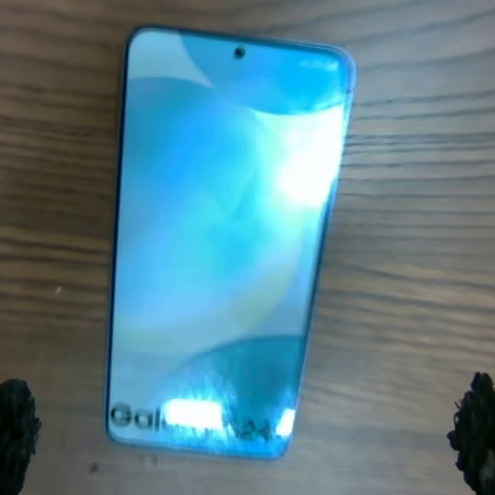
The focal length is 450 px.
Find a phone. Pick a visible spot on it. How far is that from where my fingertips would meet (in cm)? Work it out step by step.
Where the fingertips would meet: at (251, 406), depth ≈ 9.5 cm
Phone: at (234, 105), depth ≈ 14.6 cm
Forward = object depth - fingertip depth = 14.6 - 9.5 = 5.1 cm
Right of the fingertips ≈ -0.6 cm
Down from the fingertips ≈ -8.1 cm
Straight-line distance = √(forward² + right² + down²) = √(5.1² + (-0.6)² + (-8.1)²) = 9.6 cm
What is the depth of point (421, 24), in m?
0.152
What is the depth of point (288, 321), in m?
0.166
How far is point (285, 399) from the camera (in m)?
0.175
